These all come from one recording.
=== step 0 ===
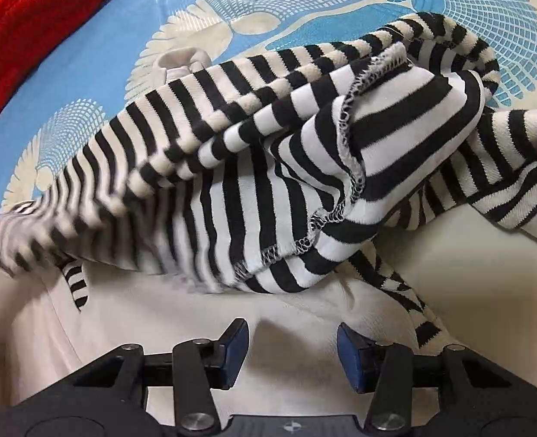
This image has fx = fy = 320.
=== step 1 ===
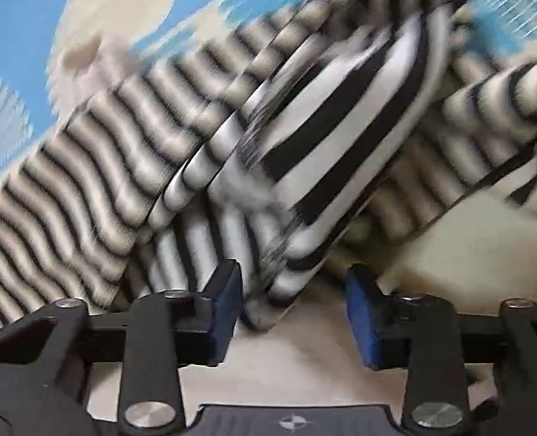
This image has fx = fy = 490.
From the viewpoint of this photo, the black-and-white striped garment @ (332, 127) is 0.163 m away.
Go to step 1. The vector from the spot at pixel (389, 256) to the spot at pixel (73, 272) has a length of 0.152 m.
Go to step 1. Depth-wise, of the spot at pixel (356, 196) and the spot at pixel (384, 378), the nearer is the spot at pixel (356, 196).
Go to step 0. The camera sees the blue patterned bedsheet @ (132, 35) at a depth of 0.353 m.
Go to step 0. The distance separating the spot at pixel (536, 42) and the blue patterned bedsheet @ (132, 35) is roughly 0.447 m.
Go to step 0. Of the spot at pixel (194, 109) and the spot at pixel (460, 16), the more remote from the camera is the spot at pixel (460, 16).
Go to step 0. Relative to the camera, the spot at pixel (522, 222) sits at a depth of 0.128 m.
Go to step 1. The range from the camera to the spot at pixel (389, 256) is 0.213 m.
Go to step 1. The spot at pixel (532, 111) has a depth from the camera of 0.149 m.
